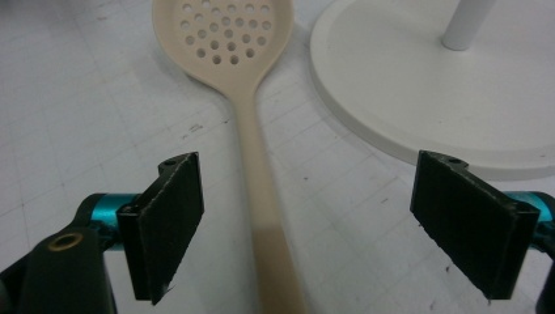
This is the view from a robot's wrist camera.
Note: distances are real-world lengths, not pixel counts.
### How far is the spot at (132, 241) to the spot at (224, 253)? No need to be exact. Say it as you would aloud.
three inches

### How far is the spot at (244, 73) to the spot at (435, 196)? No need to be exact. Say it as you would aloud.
six inches

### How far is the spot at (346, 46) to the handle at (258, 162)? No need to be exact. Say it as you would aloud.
four inches

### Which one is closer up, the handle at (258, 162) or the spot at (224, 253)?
the spot at (224, 253)

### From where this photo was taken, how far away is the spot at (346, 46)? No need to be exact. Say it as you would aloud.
eight inches

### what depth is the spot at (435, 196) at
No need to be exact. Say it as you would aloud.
four inches

